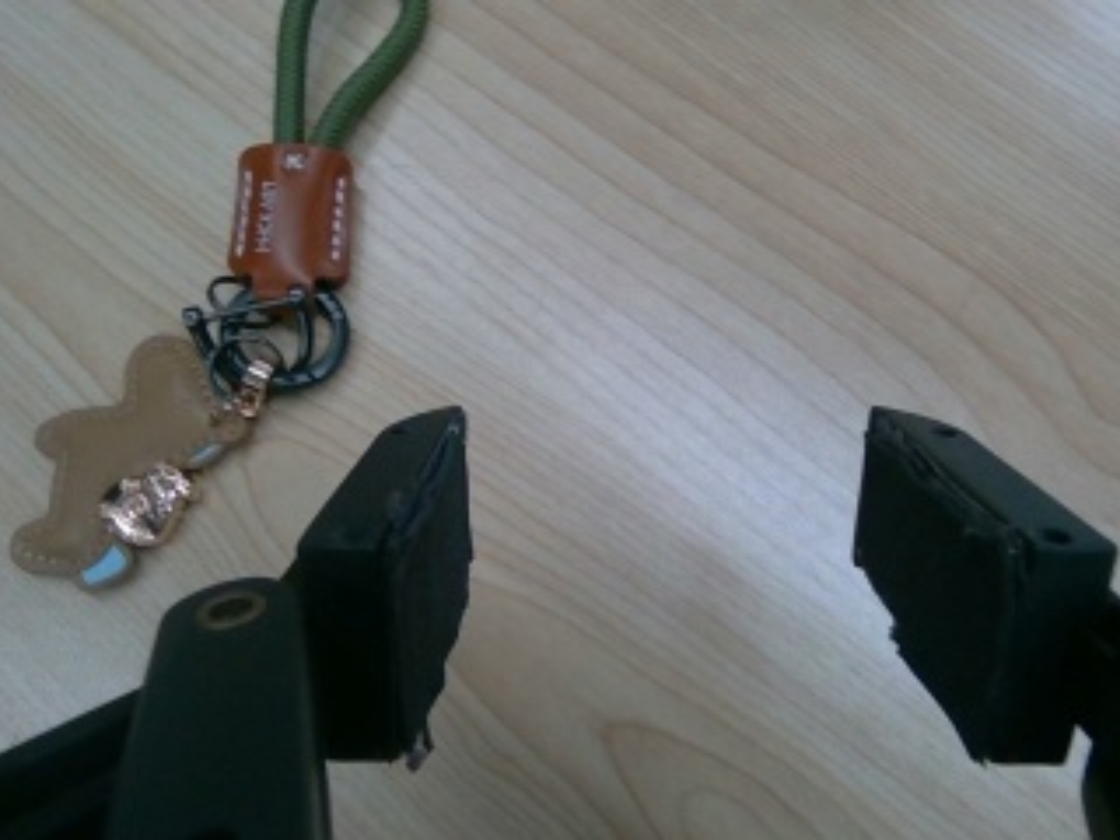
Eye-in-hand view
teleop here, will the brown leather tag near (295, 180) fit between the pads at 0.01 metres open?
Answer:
nope
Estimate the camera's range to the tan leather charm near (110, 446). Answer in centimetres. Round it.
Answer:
17 centimetres
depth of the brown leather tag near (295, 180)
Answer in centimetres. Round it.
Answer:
17 centimetres
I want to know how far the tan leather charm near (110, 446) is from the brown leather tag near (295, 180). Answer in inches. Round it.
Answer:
3 inches
